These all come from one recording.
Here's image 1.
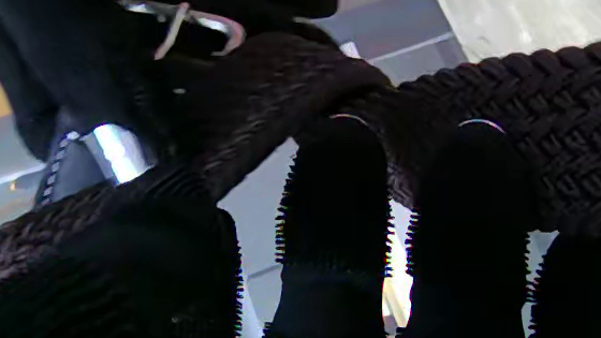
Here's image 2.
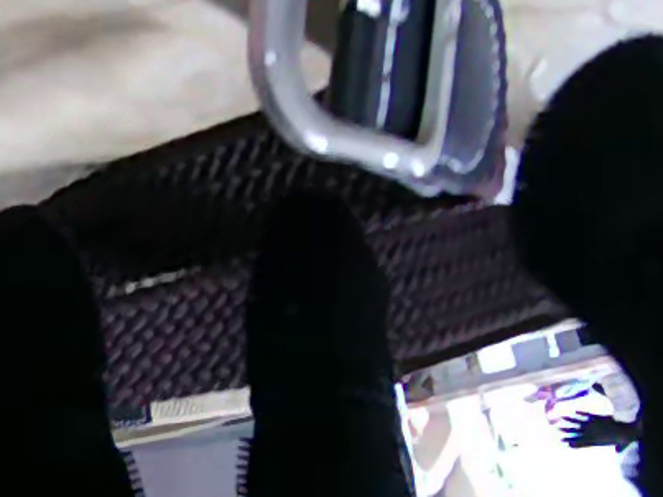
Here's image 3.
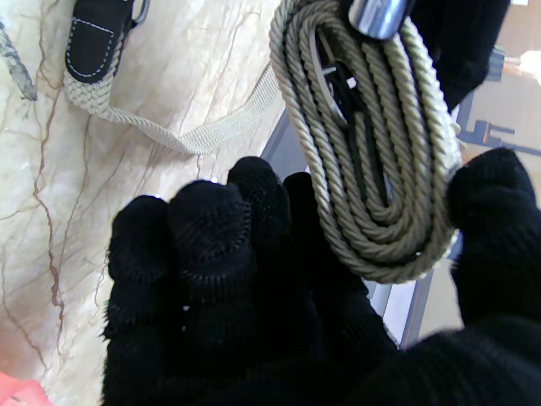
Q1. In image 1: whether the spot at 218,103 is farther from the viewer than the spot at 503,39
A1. No.

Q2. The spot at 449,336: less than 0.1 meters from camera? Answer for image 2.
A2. No.

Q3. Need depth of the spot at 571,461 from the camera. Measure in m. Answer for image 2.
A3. ~3.039 meters.

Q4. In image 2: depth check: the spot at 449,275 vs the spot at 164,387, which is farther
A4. The spot at 449,275.

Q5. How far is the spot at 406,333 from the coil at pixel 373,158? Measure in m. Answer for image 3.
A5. ~0.338 meters.

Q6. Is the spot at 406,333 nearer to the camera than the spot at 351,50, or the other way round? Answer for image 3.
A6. The spot at 351,50.

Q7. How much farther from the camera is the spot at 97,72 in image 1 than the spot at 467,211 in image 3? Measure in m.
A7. 0.040 meters.

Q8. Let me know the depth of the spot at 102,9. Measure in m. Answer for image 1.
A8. ~0.115 meters.

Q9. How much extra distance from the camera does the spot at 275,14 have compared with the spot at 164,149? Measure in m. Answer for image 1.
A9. ~0.080 meters.

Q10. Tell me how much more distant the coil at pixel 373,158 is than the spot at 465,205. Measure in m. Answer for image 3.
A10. ~0.021 meters.

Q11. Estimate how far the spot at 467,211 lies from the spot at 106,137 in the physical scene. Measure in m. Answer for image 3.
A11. ~0.234 meters.

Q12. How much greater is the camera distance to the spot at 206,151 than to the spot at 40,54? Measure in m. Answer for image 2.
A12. ~0.049 meters.

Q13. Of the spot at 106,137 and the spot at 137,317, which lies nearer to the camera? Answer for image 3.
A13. The spot at 137,317.

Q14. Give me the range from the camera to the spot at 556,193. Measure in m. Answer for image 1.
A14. ~0.102 meters.

